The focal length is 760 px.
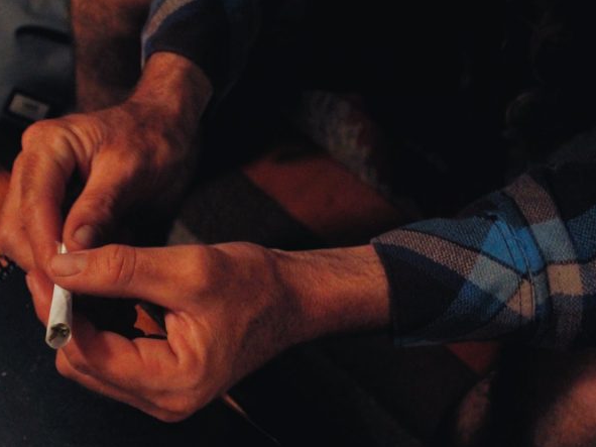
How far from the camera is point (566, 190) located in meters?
0.79

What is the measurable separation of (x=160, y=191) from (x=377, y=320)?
0.27 metres

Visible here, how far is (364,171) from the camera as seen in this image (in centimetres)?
147

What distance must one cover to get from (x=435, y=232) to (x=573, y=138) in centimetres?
39

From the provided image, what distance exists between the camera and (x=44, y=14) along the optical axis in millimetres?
1324

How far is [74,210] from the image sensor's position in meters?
0.67

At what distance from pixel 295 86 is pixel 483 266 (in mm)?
544

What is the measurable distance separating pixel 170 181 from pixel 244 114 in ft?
1.96

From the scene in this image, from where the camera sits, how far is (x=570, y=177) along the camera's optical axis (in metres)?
0.80

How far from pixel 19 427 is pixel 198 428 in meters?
0.16

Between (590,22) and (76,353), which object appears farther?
(590,22)

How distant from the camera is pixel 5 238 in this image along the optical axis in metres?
0.68

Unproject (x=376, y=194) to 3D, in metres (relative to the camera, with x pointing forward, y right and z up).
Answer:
(1.47, 0.15, 0.06)

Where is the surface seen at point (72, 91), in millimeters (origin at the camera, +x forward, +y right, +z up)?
(1365, -416, 244)

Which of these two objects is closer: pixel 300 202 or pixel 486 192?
pixel 486 192

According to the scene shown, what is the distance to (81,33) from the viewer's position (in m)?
1.16

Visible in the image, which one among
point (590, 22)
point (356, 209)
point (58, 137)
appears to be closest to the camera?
point (58, 137)

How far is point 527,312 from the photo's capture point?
0.77 metres

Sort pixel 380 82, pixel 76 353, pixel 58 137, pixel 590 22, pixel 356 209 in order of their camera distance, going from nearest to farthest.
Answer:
pixel 76 353 → pixel 58 137 → pixel 590 22 → pixel 380 82 → pixel 356 209

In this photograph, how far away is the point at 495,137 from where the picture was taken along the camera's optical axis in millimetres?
1173

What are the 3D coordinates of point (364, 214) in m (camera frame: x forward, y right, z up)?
(1.45, 0.12, 0.02)

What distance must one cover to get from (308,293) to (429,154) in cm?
68

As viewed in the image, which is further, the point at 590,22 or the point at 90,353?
the point at 590,22
